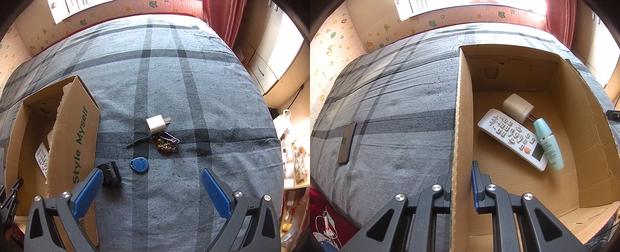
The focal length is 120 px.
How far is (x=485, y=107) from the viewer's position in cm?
23.5

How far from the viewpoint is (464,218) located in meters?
0.08

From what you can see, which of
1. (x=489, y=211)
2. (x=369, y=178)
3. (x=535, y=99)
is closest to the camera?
(x=489, y=211)

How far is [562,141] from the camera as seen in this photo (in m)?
0.18

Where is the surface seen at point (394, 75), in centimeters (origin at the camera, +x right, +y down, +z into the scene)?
(-27.4, -23.4, 38.1)

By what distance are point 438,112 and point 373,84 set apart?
0.41 metres

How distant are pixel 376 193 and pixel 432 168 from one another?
0.458 feet

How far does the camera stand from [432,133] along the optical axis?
223mm

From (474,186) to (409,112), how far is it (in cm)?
24.3

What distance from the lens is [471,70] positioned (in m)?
0.21

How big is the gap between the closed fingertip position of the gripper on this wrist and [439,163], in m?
0.07

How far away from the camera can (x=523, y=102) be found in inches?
7.78

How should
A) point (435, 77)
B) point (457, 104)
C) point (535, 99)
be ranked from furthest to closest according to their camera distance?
1. point (435, 77)
2. point (535, 99)
3. point (457, 104)

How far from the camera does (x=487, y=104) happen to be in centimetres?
23.7

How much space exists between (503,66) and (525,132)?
0.14m

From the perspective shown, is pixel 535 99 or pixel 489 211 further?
pixel 535 99

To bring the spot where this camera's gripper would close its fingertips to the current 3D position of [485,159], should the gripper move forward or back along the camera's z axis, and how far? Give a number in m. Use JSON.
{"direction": "forward", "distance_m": 0.054}

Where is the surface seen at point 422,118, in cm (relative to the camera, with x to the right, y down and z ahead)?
(-8.7, -3.5, 24.8)

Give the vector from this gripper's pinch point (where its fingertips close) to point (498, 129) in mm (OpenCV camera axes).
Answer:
(56, -42, 50)

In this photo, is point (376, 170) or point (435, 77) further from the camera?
point (435, 77)

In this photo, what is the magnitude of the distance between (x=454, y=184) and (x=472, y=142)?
0.06 m

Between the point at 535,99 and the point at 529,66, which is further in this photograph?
the point at 535,99

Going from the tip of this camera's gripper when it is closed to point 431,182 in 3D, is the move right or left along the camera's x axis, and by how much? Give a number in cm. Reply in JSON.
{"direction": "left", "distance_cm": 5.1}

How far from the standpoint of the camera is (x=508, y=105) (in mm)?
201

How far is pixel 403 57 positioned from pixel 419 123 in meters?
0.48

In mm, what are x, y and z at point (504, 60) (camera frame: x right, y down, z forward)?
(80, -141, 189)

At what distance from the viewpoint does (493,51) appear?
0.17 meters
